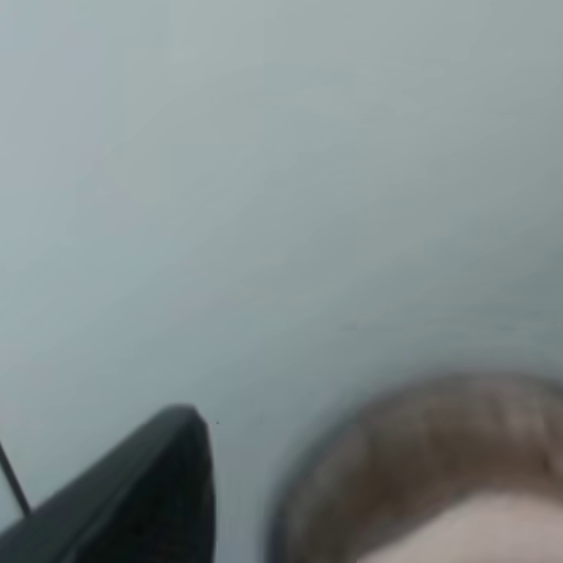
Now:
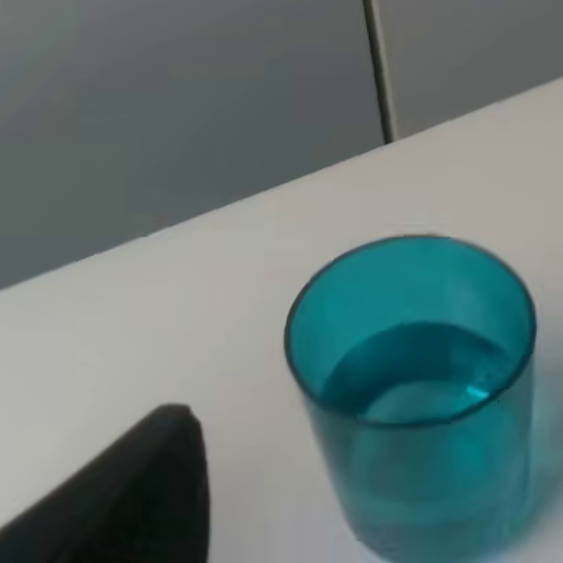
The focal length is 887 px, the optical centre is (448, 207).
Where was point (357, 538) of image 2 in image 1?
out of view
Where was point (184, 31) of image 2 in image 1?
[524, 255]
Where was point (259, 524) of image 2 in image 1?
out of view
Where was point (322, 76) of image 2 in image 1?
out of view
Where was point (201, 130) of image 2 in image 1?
[524, 357]
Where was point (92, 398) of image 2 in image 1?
out of view
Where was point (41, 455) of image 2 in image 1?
out of view
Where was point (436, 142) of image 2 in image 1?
out of view
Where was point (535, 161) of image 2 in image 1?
out of view
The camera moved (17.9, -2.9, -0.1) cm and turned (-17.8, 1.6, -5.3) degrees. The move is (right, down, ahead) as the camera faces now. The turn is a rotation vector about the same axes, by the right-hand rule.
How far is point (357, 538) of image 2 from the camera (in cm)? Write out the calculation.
Same point in image 1: out of view, so can't triangulate
Depth by eye ≈ 29.8 cm
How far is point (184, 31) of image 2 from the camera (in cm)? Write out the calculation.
Same point in image 1: (524, 255)
Lens distortion: small
With the camera's turn undone = (524, 255) rotated by (17.8, -1.6, 5.3) degrees = (509, -19)
Parallax in x = 509 - 184 = 325 px
Pixels from centre = 509 - 448 = 61 px
Depth = (focal length × move right - pixels from centre × move ahead) / parallax = (887 × 17.9 - 61 × (-0.1)) / 325 = (15877.3 - (-6.1)) / 325 = 15883.4 / 325 = 48.9 cm
